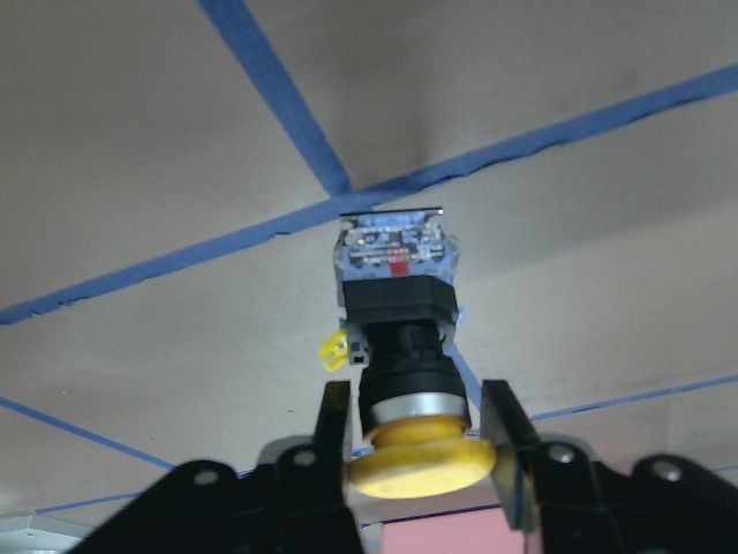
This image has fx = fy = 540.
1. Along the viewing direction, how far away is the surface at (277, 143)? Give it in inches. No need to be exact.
The depth is 6 inches.
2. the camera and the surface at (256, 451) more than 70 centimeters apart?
no
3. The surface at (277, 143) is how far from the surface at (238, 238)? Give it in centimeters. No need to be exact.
It comes to 5 centimeters.
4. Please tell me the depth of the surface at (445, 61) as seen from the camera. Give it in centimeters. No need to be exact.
Approximately 15 centimeters.
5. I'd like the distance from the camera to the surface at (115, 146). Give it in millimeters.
Around 162 millimeters.
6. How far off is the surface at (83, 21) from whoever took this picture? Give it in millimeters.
132 millimeters from the camera.
